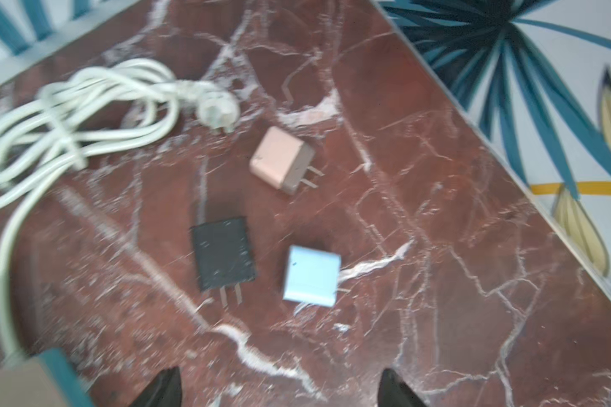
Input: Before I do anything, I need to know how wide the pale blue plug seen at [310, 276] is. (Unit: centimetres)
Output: Best guess: 4.5 cm.
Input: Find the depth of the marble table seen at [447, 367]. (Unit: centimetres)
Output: The marble table seen at [447, 367] sits about 25.9 cm away.
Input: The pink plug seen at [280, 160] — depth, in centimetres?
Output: Depth: 24.8 cm.
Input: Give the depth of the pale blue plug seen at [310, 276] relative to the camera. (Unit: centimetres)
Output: Looks like 23.5 cm.
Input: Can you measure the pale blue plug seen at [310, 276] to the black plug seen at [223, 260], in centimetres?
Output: About 7.2 cm.
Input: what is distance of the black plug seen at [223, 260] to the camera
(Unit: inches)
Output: Estimated at 9.1 in.
